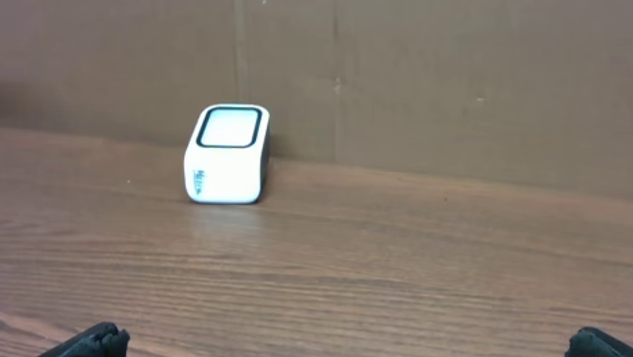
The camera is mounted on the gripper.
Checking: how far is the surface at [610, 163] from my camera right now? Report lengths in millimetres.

542 mm.

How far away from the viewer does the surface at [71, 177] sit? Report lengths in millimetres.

620 mm.

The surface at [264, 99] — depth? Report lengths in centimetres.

65.4 cm.

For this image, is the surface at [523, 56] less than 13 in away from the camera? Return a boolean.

False

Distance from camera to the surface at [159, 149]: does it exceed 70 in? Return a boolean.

False

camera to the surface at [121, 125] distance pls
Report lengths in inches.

29.6 in.

